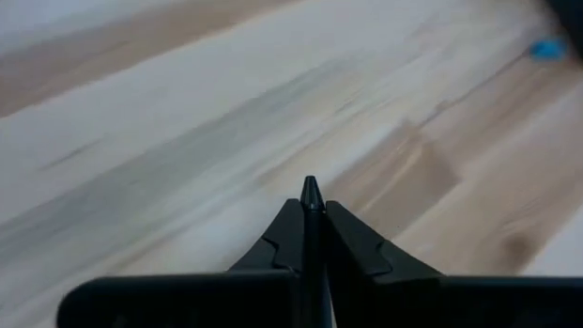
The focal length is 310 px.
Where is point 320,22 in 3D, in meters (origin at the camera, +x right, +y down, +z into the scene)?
(0.017, -0.081, 0.173)

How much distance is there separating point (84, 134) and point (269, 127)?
79 millimetres

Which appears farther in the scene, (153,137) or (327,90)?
(327,90)

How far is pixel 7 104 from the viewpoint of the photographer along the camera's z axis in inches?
5.00

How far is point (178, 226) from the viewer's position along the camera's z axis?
0.118 metres

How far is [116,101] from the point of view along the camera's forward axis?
0.442 ft

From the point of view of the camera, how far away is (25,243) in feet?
0.354

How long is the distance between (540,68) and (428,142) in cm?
10.3

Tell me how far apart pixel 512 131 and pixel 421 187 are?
0.069m

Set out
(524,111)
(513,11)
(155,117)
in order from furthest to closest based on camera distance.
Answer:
(513,11) → (524,111) → (155,117)

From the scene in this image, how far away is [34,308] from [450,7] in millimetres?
259

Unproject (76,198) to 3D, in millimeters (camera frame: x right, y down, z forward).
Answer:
(-83, 13, 117)

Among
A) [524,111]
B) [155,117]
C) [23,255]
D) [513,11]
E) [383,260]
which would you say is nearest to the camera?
[383,260]

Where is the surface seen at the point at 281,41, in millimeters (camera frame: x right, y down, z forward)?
(-6, -65, 163)

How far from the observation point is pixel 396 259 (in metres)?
0.064

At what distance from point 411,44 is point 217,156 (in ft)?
0.426

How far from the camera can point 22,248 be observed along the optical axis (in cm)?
10.7

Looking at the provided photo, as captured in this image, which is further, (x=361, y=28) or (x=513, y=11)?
(x=513, y=11)

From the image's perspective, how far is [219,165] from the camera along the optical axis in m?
0.130

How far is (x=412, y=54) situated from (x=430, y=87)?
0.078ft

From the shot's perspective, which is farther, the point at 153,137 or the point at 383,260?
the point at 153,137

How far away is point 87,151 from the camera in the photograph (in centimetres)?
12.4

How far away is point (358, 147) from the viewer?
144 mm
